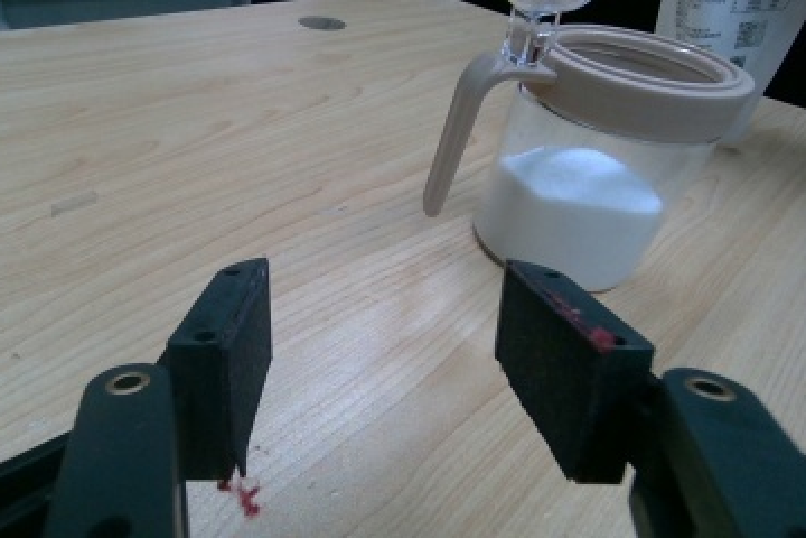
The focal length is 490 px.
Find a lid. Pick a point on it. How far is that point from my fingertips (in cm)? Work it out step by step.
Where the fingertips would meet: at (379, 301), depth ≈ 11.4 cm
Lid: at (643, 86), depth ≈ 15.9 cm
Ahead = object depth − fingertip depth = 15.9 − 11.4 = 4.5 cm
Right of the fingertips ≈ 9.1 cm
Down from the fingertips ≈ -6.8 cm
Distance = √(ahead² + right² + down²) = √(4.5² + 9.1² + (-6.8)²) = 12.2 cm
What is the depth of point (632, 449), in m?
0.069
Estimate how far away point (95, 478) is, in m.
0.052
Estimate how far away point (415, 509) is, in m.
0.141
